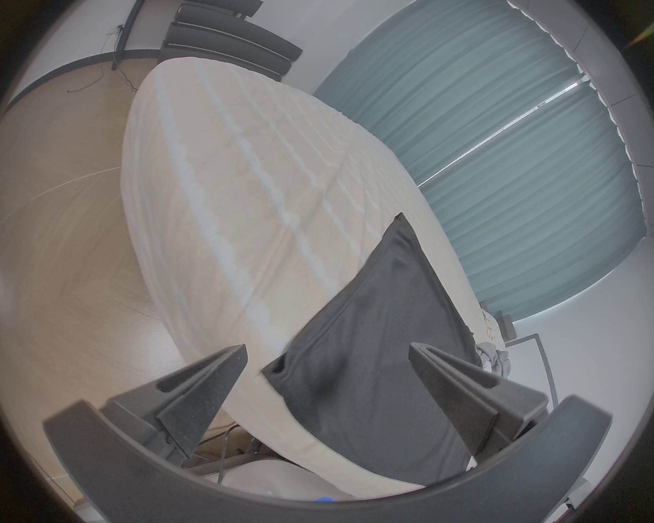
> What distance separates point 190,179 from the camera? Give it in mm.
123 millimeters
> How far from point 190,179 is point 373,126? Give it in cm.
192.7 centimeters
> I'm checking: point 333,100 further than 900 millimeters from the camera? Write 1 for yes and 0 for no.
1
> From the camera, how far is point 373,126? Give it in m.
1.453 meters
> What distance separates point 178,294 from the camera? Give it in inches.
5.4 inches
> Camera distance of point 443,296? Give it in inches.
15.5 inches
